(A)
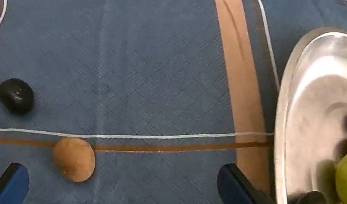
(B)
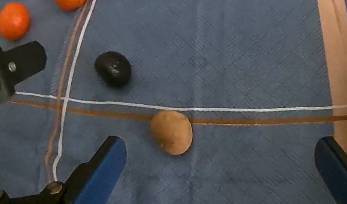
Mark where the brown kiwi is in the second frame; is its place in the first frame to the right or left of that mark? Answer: left
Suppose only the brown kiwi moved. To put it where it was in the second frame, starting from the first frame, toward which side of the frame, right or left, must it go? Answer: right
